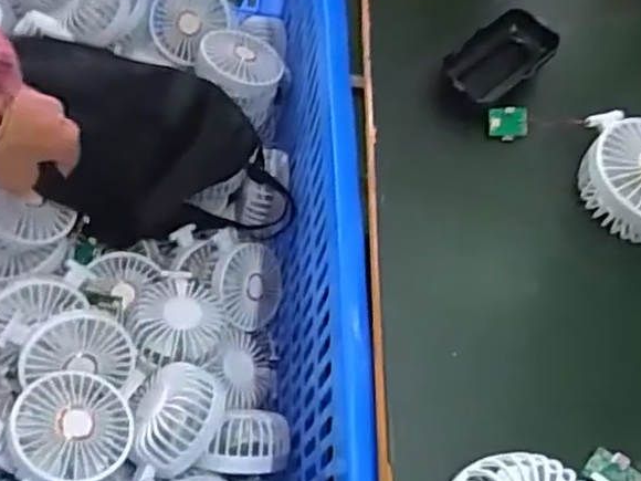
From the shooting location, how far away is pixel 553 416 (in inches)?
18.56

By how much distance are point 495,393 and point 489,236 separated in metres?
0.112

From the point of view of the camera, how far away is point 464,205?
1.742ft

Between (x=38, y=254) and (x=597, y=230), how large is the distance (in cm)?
48.8

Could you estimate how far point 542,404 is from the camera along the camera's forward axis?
477 mm

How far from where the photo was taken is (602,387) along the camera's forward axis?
0.468 metres

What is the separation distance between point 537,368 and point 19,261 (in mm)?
464

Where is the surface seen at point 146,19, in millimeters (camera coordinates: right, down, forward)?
(-185, -235, 754)

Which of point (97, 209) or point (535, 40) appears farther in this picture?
point (97, 209)

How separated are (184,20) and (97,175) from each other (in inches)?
8.22

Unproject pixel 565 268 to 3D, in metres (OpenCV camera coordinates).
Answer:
(0.172, 0.019, 0.497)

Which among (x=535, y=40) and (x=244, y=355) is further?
(x=244, y=355)

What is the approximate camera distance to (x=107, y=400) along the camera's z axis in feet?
1.859

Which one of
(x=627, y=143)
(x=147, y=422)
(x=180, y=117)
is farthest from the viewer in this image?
(x=180, y=117)

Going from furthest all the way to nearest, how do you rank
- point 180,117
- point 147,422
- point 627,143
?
point 180,117 > point 147,422 > point 627,143

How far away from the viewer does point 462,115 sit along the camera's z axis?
52.7cm

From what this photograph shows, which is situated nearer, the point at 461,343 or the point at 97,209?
the point at 461,343

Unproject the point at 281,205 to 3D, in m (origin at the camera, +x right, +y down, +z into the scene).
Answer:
(-0.038, -0.035, 0.690)

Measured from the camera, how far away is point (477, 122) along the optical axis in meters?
0.522

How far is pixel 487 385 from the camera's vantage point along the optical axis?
19.47 inches

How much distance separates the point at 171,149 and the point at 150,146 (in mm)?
21

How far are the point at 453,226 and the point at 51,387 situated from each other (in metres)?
0.328

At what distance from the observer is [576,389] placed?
1.550ft
